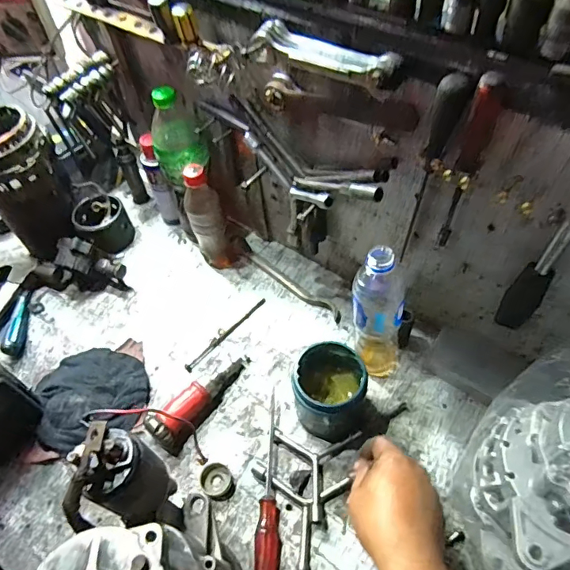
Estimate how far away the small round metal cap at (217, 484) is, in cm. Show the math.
Edge pixels: (217, 462), (217, 501)
Actual size parallel to the image plane ≈ 4.9 cm
Size in pixels = 501 - 462 = 39 px
Focal length ≈ 460 px
Depth = focal length * actual size / size in pixels = 460 * 4.9 / 39 = 57.8 cm
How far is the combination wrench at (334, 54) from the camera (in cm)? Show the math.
Edge pixels: (253, 34), (394, 74)
Actual size parallel to the image plane ≈ 14.0 cm
Size in pixels = sqrt((394 - 253)^2 + (74 - 34)^2) = 147 px
Depth = focal length * actual size / size in pixels = 460 * 14.0 / 147 = 43.8 cm
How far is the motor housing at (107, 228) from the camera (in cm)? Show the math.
Edge pixels: (72, 225), (133, 225)
Actual size parallel to the image plane ≈ 10.8 cm
Size in pixels = 133 - 72 = 61 px
Depth = focal length * actual size / size in pixels = 460 * 10.8 / 61 = 81.4 cm
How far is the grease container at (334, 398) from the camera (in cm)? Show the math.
Edge pixels: (331, 341), (331, 443)
Actual size parallel to the image plane ≈ 13.1 cm
Size in pixels = 443 - 341 = 102 px
Depth = focal length * actual size / size in pixels = 460 * 13.1 / 102 = 59.1 cm
